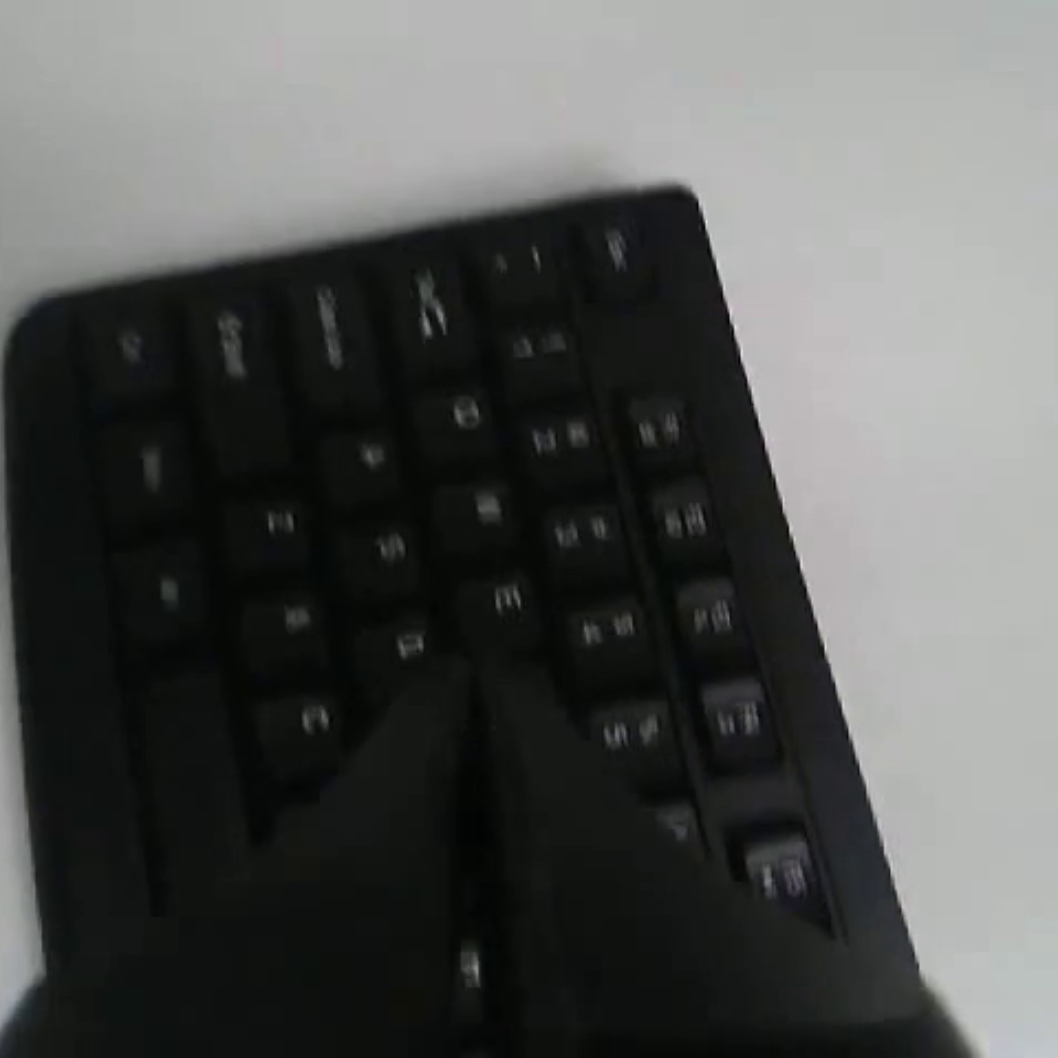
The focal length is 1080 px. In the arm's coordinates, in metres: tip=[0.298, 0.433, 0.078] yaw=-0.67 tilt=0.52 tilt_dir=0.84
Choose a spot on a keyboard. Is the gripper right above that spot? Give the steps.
Keyboard: at (311, 472)
Spot straight below the gripper: (438, 732)
Offset right in the image ≈ -0.026 m
Offset up in the image ≈ 0.047 m
Image right, in the arm's axes = (cos(yaw), sin(yaw)) = (cos(-0.67), sin(-0.67)) = (0.784, -0.621)
Image up, in the arm's axes = (-sin(yaw), cos(yaw)) = (0.621, 0.784)
Move = offset right × image right + offset up × image up = -0.026 × (0.784, -0.621) + 0.047 × (0.621, 0.784) = (0.009, 0.053) m
Goal = tip + move = (0.298, 0.433) + (0.009, 0.053) = (0.307, 0.486) m
Distance to move = √(0.009² + 0.053²) = 0.054 m
Lined up (within 0.02 m)? 0.054 ≥ 0.02, so no
